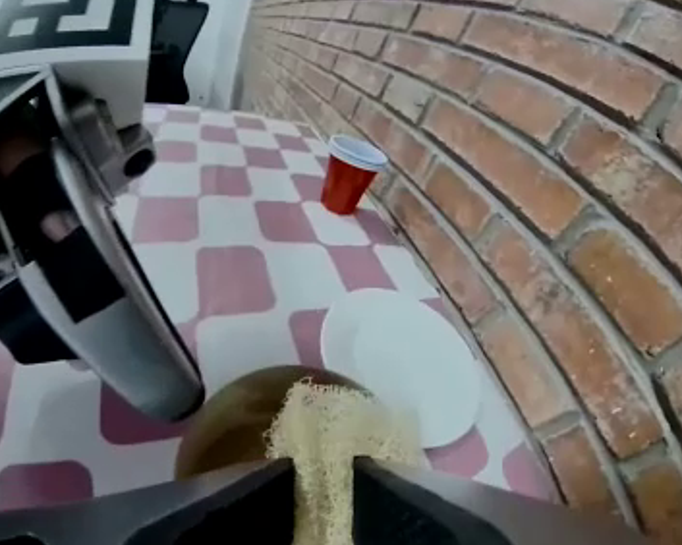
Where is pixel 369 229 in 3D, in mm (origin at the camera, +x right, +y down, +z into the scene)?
(41, -61, 411)

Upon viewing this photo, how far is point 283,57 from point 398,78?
817 mm

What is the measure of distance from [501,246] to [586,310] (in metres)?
0.104

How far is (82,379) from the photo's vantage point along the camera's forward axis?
0.143 metres

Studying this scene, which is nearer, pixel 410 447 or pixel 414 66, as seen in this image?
pixel 410 447

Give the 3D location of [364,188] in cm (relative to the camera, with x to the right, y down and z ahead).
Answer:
(3.1, -11.2, 38.8)

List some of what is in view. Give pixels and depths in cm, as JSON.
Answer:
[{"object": "plate", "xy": [404, 360], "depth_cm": 25.3}, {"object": "bowl", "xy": [225, 408], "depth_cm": 13.3}, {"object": "yellow sponge", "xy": [321, 464], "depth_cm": 10.3}]

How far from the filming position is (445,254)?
1.152 feet

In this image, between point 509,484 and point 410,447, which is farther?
point 509,484

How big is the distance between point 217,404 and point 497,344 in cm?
27.2

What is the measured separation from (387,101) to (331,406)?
48.4 cm

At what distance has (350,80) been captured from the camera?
21.98 inches

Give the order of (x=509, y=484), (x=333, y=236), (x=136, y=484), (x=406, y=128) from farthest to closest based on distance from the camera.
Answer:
(x=406, y=128)
(x=333, y=236)
(x=509, y=484)
(x=136, y=484)

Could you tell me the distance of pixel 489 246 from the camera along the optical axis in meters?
0.297

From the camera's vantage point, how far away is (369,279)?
0.326 meters

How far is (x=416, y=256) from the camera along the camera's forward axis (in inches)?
15.53

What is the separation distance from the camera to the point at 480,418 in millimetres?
237

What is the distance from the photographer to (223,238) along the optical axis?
11.39 inches
